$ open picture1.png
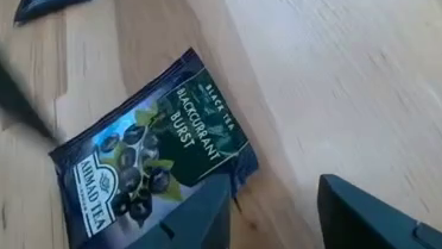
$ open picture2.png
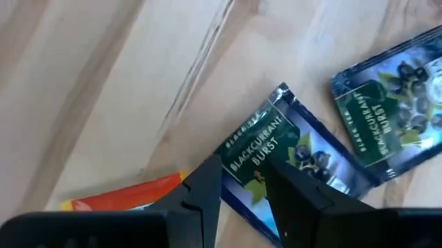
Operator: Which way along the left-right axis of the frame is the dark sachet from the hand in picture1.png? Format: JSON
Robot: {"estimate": "left"}
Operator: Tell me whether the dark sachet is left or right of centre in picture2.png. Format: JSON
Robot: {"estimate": "right"}
